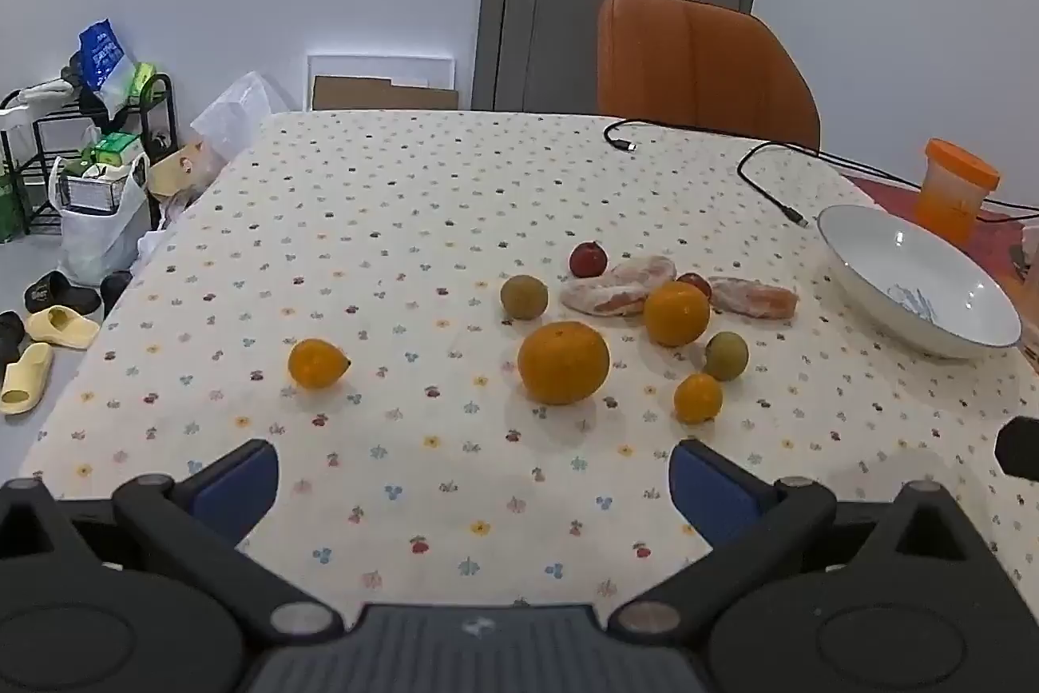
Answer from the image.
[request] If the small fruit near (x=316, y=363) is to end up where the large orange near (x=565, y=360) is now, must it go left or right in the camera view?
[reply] Right.
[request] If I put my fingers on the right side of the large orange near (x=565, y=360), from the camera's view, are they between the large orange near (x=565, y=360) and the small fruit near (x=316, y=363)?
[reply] No.
